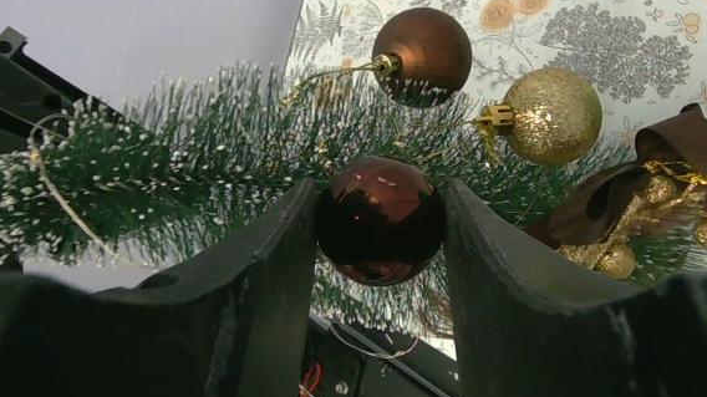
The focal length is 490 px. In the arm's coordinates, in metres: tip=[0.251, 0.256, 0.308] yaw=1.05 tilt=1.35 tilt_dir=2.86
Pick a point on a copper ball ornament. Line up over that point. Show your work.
Copper ball ornament: pixel (380, 212)
Going straight down, the gripper lands at: (520, 226)
Offset right in the image ≈ 0.016 m, after correcting for the viewing angle (in raw pixels, the point is left of the landing spot)
Offset up in the image ≈ -0.010 m, after correcting for the viewing angle (in raw pixels, the point is above the landing spot)
Image right, in the arm's axes = (cos(yaw), sin(yaw)) = (cos(1.05), sin(1.05)) = (0.498, 0.867)
Image up, in the arm's axes = (-sin(yaw), cos(yaw)) = (-0.867, 0.498)
Move = offset right · image right + offset up · image up = 0.016 · (0.498, 0.867) + (-0.010) · (-0.867, 0.498) = (0.017, 0.009) m
Target = tip + move = (0.251, 0.256) + (0.017, 0.009) = (0.268, 0.265) m
Length of the move = √(0.017² + 0.009²) = 0.019 m
Lined up to begin with (within 0.02 m)? 0.019 < 0.02, so yes
